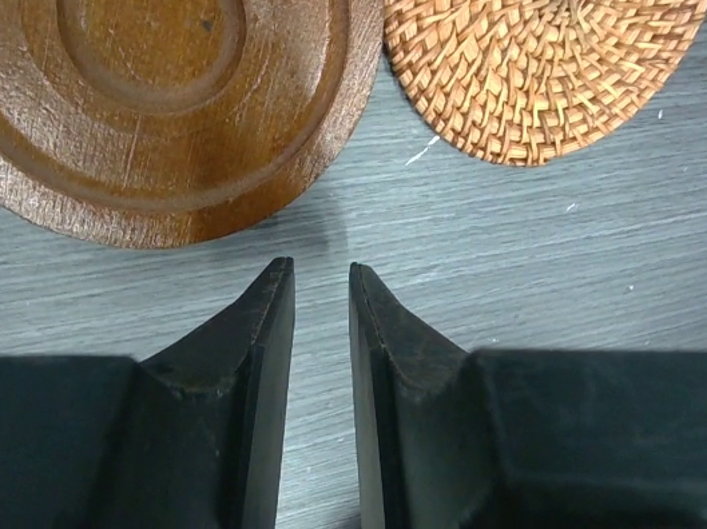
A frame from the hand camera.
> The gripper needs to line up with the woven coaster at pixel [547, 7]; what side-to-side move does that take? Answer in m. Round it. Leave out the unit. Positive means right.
0.06
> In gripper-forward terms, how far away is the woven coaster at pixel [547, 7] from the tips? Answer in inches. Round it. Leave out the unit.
2
